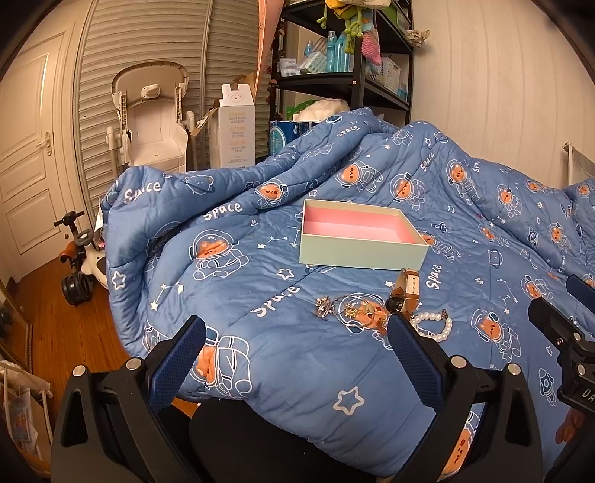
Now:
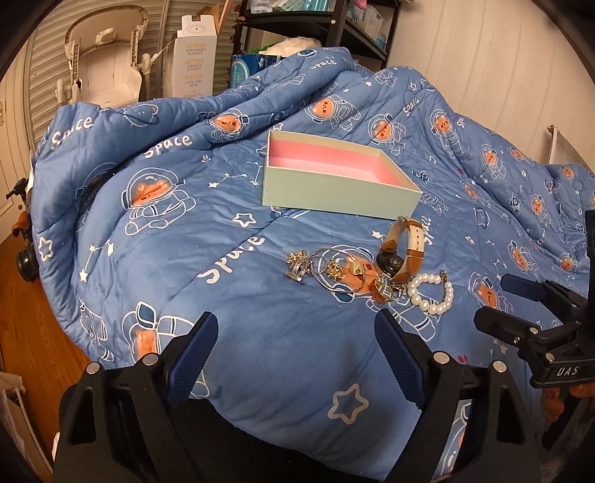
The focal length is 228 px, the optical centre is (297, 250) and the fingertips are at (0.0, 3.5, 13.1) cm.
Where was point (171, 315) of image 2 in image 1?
[230, 335]
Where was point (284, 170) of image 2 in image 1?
[315, 237]
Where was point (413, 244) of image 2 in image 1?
[410, 289]
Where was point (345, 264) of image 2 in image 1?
[359, 307]
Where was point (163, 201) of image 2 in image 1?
[223, 257]
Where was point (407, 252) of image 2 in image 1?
[405, 295]
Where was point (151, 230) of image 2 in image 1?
[215, 277]
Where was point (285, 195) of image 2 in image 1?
[317, 255]
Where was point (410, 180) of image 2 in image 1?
[422, 235]
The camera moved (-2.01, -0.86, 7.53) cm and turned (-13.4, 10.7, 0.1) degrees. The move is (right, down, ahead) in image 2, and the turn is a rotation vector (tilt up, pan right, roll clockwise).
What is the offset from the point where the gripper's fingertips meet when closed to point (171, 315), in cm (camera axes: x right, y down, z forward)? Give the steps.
Same point in image 1: (230, 335)
Lens distortion: large, but it has little effect on this depth
With the camera's turn undone = (230, 335) rotated by (13.4, -10.7, -0.1) degrees = (186, 282)
Disparity in y = 282 - 315 = -33 px
Pixels from centre = 282 - 250 = 32 px
Depth = (focal length * move down - pixels from centre * move ahead) / disparity = (228 * (-0.86) - 32 * 7.53) / (-33) = (-196.08 - 240.96) / (-33) = -437.04 / (-33) = 13.2 cm
Right of the camera ≈ -8.4 cm
Down from the camera ≈ 4.4 cm
Offset = (right, down, depth) - fingertips = (-8.4, 4.4, 13.2) - (0.0, 3.5, 13.1) = (-8.4, 0.9, 0.1) cm
Would the fingertips close on that exact spot? no
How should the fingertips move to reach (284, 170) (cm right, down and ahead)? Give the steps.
Same point in image 1: (315, 237)
Lens distortion: small
With the camera's turn undone = (315, 237) rotated by (13.4, -10.7, -0.1) degrees = (272, 181)
Disparity in x = 272 - 284 = -12 px
Pixels from centre = 272 - 297 = -25 px
Depth = (focal length * move right - pixels from centre * move ahead) / disparity = (228 * (-2.01) - (-25) * 7.53) / (-12) = (-458.28 - (-188.25)) / (-12) = -270.03 / (-12) = 22.5 cm
Right of the camera ≈ -1.3 cm
Down from the camera ≈ -8.2 cm
Offset = (right, down, depth) - fingertips = (-1.3, -8.2, 22.5) - (0.0, 3.5, 13.1) = (-1.3, -11.7, 9.4) cm
Would the fingertips close on that exact spot? no
